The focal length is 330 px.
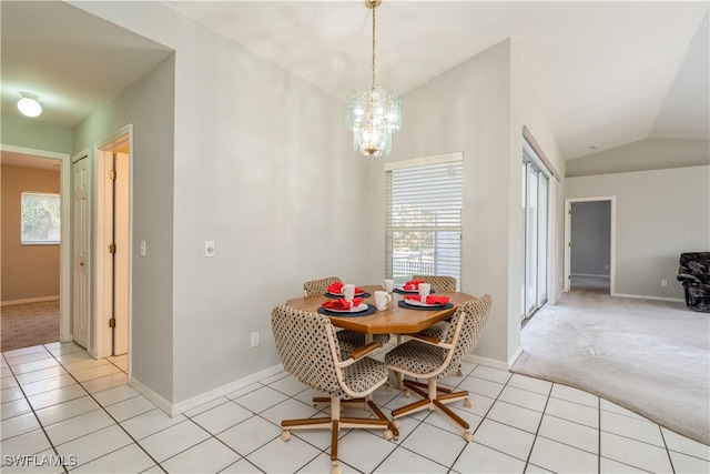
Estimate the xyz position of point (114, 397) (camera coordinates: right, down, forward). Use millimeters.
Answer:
(-1830, 1225, 2520)

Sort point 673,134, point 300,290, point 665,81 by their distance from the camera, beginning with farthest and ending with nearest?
point 673,134
point 665,81
point 300,290

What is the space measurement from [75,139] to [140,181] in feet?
6.52

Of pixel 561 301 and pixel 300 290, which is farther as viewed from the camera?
pixel 561 301

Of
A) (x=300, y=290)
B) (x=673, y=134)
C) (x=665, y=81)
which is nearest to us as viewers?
(x=300, y=290)

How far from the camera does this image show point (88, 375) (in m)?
2.91

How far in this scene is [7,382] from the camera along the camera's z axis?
2771 millimetres

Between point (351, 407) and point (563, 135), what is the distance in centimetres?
596

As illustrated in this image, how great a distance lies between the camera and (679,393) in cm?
258

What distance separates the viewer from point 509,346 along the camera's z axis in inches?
122

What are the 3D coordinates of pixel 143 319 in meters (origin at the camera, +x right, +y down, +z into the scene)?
(-1.65, 0.64, 2.58)

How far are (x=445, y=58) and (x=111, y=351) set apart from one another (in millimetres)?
4468

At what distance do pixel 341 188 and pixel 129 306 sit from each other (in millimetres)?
2286

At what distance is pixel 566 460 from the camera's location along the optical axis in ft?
5.98

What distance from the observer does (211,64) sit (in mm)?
2494

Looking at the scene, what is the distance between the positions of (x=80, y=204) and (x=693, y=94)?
7.80m

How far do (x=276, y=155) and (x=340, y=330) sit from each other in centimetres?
164

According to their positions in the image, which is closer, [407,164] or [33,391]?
[33,391]

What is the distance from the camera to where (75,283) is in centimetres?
372

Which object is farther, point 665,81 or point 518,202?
point 665,81

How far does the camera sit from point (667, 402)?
2.45 metres

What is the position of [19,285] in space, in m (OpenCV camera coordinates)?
(-5.65, 0.82, 5.57)

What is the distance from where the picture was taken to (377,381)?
76.3 inches
